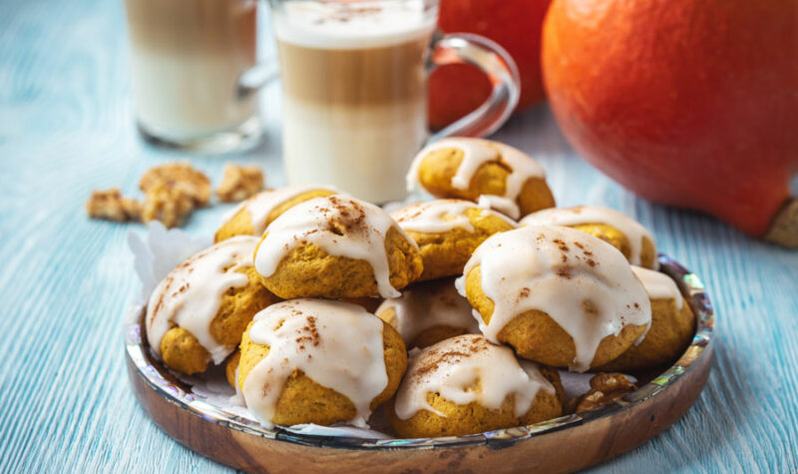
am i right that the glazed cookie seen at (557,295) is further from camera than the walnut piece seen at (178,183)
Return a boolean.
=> false
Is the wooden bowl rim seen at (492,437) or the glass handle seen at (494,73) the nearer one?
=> wooden bowl rim
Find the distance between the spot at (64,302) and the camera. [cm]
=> 59.4
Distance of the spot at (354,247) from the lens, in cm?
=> 46.8
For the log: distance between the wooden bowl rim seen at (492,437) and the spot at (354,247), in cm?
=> 7.6
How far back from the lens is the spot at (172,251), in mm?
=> 543
